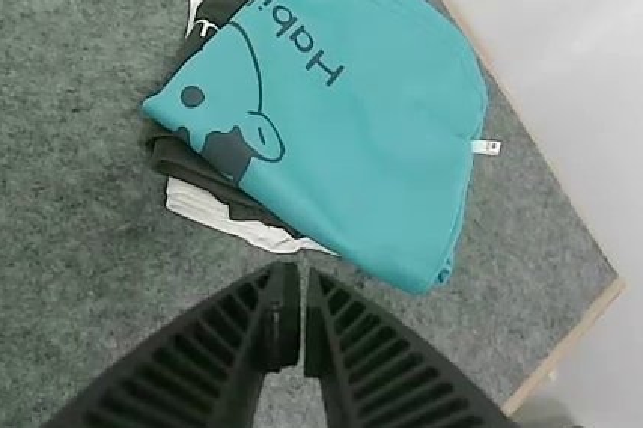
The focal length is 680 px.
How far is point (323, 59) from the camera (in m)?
0.330
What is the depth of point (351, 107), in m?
0.325
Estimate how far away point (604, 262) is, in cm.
48.4
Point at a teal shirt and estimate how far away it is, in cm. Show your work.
Position in the image: (338, 104)
Edge pixels: (235, 17), (464, 198)
Apparent span = √((464 - 235)² + (198 - 17)²) = 292 px
True span ≈ 14.0 cm
Distance = focal length × true span / apparent span = 680 × 14.0 / 292 = 32.6 cm
